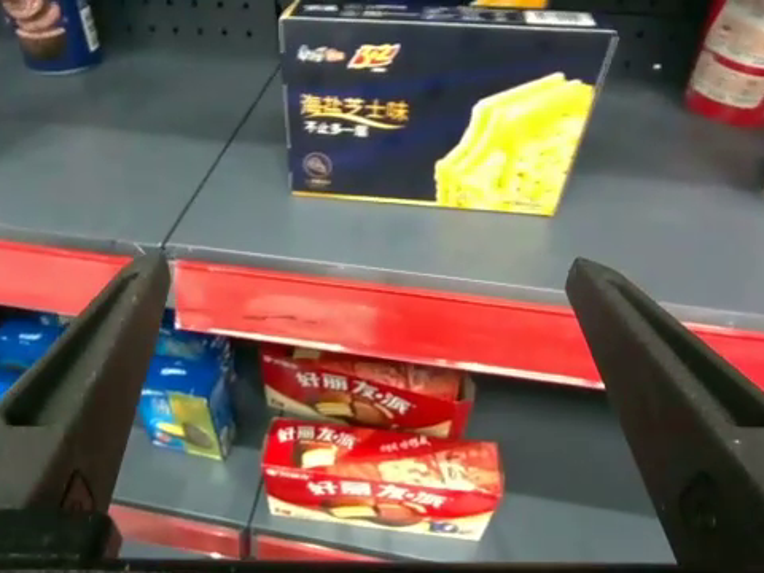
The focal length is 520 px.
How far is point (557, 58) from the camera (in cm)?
27.2
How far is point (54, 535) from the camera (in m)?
0.06
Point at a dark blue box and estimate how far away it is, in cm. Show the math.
Pixel: (441, 110)
Edge pixels: (284, 99), (589, 115)
Apparent size = sqrt((589 - 284)^2 + (115 - 99)^2) = 305 px
Physical size: about 17.0 cm
Distance = focal length * physical size / apparent size = 520 * 17.0 / 305 = 29.0 cm
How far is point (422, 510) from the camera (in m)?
0.55
